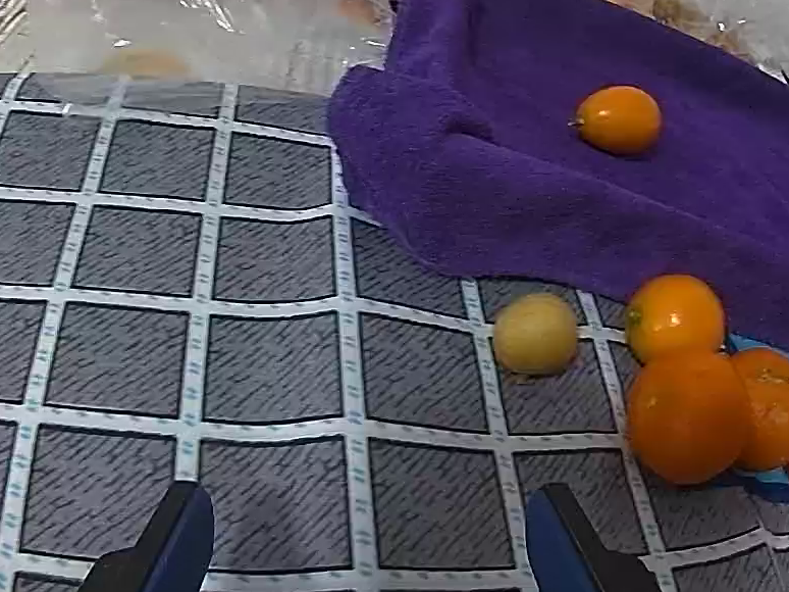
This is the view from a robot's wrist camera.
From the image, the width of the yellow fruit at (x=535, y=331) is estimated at 2.4 centimeters.
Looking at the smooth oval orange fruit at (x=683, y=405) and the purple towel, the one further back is the purple towel.
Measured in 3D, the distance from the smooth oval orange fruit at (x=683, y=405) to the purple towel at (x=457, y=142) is 9.8 centimeters.
